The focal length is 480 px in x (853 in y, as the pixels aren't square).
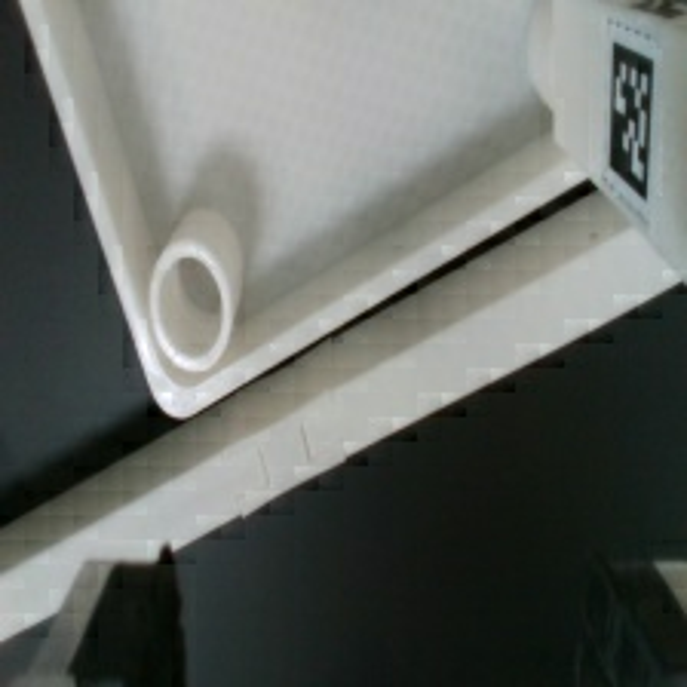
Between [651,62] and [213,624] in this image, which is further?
[213,624]

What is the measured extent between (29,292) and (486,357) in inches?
8.21

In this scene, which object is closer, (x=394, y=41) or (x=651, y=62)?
(x=651, y=62)

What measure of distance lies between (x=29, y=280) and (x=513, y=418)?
234 mm

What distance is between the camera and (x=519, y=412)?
0.796 ft

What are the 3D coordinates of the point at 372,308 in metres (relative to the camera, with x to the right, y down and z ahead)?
(0.011, -0.008, 0.219)

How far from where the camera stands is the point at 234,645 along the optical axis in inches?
10.97

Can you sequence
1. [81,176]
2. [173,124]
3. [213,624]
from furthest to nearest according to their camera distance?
[213,624], [173,124], [81,176]

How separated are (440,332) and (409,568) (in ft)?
0.315

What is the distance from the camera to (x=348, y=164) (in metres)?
0.212

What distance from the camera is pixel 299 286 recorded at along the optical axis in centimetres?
22.4

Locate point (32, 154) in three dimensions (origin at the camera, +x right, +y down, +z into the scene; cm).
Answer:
(-13.7, -4.5, 21.1)

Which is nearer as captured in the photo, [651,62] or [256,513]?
[651,62]

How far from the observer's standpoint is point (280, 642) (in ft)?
0.914

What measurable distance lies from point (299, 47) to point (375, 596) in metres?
0.168

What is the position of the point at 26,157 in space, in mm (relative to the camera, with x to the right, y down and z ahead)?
(-140, -44, 211)

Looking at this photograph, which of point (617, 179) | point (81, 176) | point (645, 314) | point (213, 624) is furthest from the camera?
point (213, 624)

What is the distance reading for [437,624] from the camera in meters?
0.275

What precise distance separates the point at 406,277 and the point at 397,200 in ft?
0.086

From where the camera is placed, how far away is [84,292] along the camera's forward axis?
8.90 inches

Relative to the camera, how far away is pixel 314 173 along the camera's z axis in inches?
8.38

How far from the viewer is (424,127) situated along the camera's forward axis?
0.209 m

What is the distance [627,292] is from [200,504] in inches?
7.50
